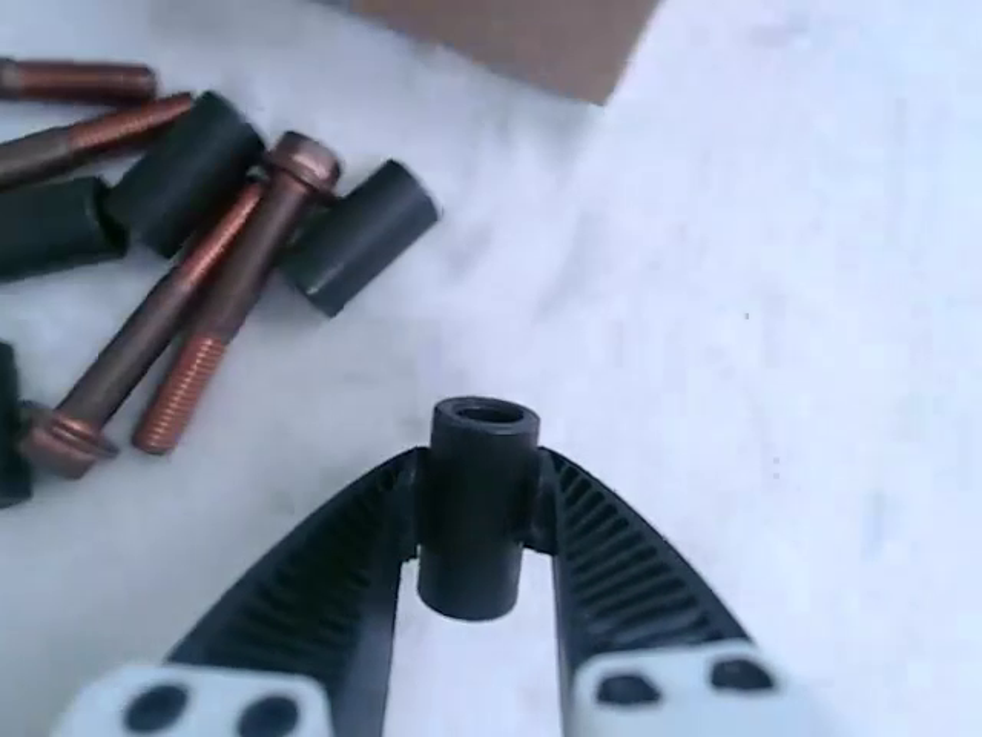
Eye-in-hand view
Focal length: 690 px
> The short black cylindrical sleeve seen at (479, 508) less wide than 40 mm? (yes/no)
Yes
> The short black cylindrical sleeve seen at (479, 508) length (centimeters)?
around 4.0 cm
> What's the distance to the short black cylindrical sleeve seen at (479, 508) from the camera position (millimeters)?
I'd estimate 117 mm.
